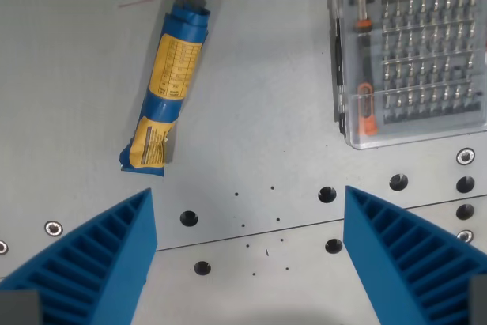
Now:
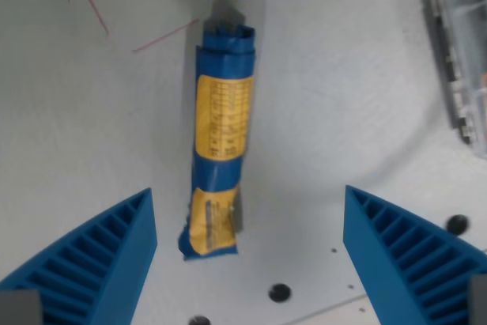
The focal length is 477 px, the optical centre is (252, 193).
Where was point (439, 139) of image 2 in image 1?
[325, 127]
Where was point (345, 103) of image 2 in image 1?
[265, 83]
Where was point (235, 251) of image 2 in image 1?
[162, 175]
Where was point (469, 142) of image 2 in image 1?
[343, 132]
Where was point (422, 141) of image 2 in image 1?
[313, 125]
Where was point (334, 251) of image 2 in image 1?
[237, 194]
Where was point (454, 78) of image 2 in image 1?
[341, 83]
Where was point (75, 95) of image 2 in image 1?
[67, 25]
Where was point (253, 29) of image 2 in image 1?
[209, 12]
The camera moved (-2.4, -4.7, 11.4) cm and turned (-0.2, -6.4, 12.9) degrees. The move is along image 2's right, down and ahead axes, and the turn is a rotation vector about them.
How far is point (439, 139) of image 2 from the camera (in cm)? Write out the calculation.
Match in image 1: (325, 127)
Lens distortion: small
Without the rotation = (325, 127) rotated by (0.2, 6.4, -12.9) degrees = (363, 103)
Shift in x = 363 - 439 = -76 px
Pixels from centre = 363 - 252 = 111 px
Depth = (focal length × move right - pixels from centre × move ahead) / shift = (477 × (-2.4) - 111 × 11.4) / (-76) = (-1144.8 - 1265.4) / (-76) = -2410.2 / (-76) = 31.7 cm
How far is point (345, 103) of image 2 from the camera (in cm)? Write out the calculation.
Match in image 1: (265, 83)
Lens distortion: small
Without the rotation = (265, 83) rotated by (0.2, 6.4, -12.9) degrees = (293, 74)
Shift in x = 293 - 345 = -52 px
Pixels from centre = 293 - 252 = 41 px
Depth = (focal length × move right - pixels from centre × move ahead) / shift = (477 × (-2.4) - 41 × 11.4) / (-52) = (-1144.8 - 467.4) / (-52) = -1612.2 / (-52) = 31.0 cm
